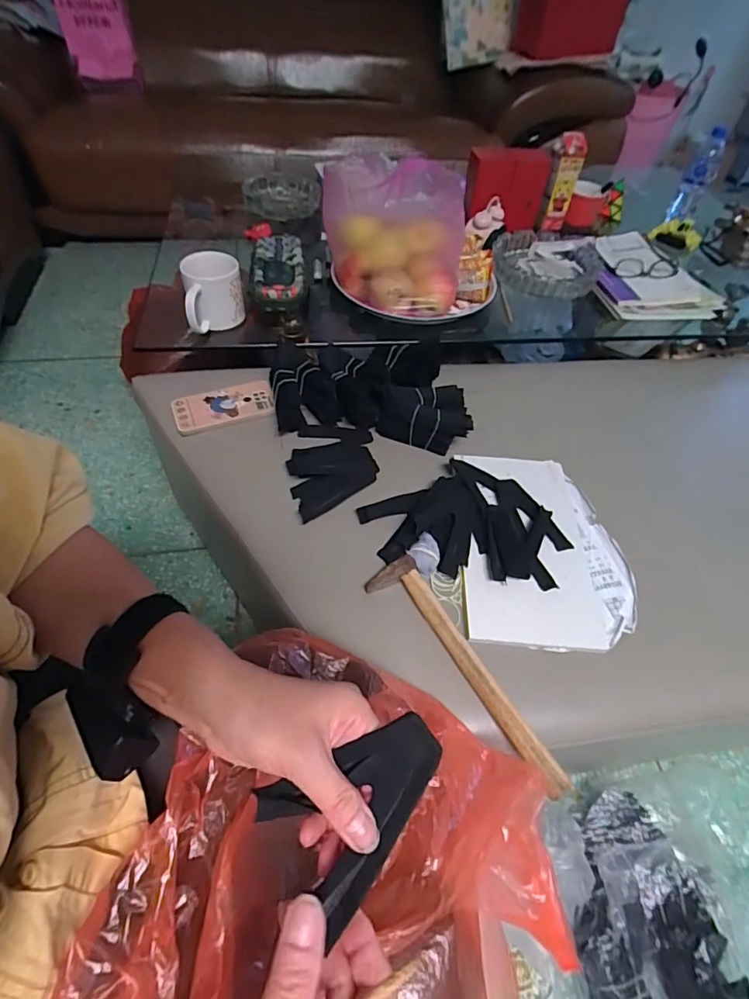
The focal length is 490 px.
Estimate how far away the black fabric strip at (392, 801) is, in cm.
27.6
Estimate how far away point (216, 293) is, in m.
0.745
